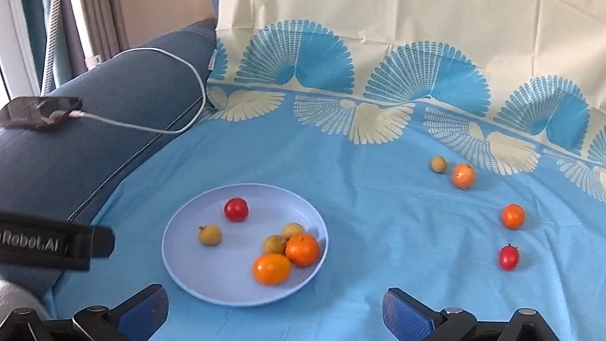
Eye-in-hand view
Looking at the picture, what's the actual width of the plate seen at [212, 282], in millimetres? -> 194mm or so.
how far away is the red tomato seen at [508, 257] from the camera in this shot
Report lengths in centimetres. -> It's 34.9cm away.
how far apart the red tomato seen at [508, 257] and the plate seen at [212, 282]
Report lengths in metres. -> 0.366m
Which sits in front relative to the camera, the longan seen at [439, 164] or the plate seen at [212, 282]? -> The plate, it seems.
